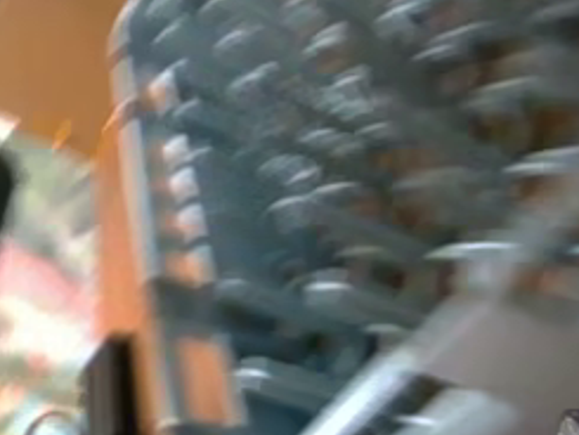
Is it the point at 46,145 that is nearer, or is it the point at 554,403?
the point at 554,403

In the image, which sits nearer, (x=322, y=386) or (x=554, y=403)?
(x=554, y=403)

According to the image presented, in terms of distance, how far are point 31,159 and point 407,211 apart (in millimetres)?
657

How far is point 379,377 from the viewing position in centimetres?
24.4

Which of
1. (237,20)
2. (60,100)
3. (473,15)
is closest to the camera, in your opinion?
(473,15)

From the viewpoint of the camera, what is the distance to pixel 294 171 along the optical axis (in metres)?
0.482

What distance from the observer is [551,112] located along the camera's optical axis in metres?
0.345

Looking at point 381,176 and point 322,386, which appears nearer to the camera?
point 322,386

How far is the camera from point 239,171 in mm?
513

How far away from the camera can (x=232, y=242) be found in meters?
0.470

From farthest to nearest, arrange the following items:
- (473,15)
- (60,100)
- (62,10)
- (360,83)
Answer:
1. (60,100)
2. (62,10)
3. (360,83)
4. (473,15)

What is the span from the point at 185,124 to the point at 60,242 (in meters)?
0.520

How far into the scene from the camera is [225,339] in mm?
405

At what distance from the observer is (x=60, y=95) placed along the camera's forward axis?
34.63 inches

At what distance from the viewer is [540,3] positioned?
36.4 cm

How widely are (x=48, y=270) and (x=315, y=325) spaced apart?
73.5cm

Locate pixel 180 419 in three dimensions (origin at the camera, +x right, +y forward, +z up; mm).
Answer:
(-50, 347, -91)

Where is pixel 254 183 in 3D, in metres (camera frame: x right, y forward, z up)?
(-0.025, 0.502, 0.022)

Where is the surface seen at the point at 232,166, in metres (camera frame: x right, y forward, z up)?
(-0.040, 0.519, 0.034)

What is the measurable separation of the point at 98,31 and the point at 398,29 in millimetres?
487

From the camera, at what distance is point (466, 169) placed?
1.197 ft

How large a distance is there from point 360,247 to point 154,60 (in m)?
0.307

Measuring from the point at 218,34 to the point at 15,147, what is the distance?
433 millimetres
